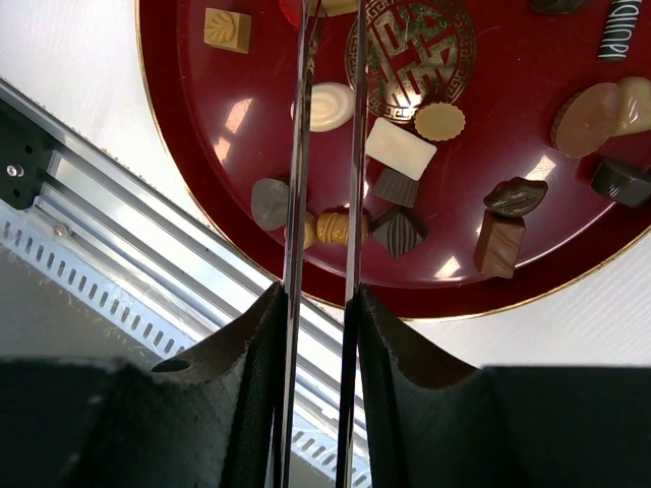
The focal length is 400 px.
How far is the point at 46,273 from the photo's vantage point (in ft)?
1.109

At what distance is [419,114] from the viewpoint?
209mm

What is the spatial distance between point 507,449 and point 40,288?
1.353 ft

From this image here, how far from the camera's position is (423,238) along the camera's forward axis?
0.235 metres

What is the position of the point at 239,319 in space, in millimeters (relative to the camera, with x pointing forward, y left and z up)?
(104, 23, -20)

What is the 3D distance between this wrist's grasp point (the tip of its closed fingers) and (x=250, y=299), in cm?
16.1

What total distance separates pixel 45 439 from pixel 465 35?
0.764ft

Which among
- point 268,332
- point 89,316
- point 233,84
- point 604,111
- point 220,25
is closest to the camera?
point 268,332

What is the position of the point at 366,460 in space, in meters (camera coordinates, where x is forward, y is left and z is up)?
(0.090, -0.009, -0.049)

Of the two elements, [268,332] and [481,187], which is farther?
[481,187]

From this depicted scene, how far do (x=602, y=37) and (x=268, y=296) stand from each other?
0.203 meters

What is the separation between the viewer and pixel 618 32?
7.27 inches

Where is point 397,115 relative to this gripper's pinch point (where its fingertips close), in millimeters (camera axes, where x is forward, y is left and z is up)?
(77, -43, 91)

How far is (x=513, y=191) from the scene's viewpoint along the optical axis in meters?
0.218

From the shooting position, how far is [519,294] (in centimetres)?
22.6

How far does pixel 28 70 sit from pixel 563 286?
1.212 feet

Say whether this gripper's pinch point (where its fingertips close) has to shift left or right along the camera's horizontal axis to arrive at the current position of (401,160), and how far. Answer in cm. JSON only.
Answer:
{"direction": "right", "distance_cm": 4.3}

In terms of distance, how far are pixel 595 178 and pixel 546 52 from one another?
69 millimetres

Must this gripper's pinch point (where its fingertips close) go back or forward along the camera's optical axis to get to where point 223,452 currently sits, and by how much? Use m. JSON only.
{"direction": "back", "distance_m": 0.088}

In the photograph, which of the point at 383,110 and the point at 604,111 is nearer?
the point at 604,111

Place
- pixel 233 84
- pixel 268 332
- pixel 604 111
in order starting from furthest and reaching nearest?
pixel 233 84 > pixel 604 111 > pixel 268 332

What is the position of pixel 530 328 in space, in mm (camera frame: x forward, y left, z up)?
(256, -131, -55)

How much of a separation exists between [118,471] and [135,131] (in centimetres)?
28.2

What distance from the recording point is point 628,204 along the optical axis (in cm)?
19.6

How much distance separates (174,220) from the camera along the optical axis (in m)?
0.290

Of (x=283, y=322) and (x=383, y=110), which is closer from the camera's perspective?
(x=283, y=322)

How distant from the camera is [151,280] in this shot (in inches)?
12.38
